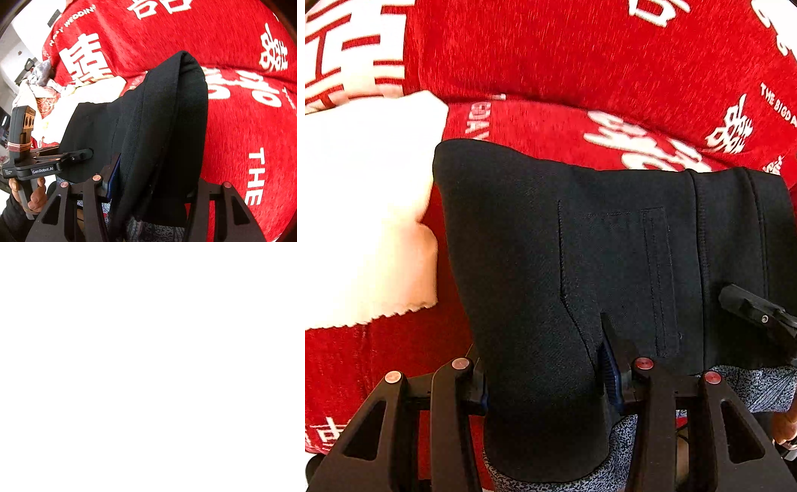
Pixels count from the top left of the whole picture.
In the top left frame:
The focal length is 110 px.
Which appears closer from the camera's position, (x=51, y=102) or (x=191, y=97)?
(x=191, y=97)

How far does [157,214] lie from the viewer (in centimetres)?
7.6

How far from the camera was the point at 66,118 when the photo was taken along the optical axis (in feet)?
1.477

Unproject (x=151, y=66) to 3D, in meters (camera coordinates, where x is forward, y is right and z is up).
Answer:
(0.398, 0.019, 0.234)

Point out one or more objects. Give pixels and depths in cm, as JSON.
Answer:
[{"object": "pants", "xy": [163, 121], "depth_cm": 7.0}]

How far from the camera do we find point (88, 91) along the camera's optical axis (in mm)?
519

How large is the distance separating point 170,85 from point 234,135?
0.186 metres

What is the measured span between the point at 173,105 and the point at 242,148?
184 mm

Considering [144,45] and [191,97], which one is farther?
[144,45]

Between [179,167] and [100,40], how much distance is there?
0.553m

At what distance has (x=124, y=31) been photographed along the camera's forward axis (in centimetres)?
31.1

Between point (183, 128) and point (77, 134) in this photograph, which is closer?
point (183, 128)

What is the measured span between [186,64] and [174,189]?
0.095 metres

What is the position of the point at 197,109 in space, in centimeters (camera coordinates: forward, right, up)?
(7.2, 3.5, 1.1)

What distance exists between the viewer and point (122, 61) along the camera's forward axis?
0.422 metres

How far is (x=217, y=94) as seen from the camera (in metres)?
0.238

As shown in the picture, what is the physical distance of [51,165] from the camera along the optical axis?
0.104 metres

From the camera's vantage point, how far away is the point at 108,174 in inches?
3.17
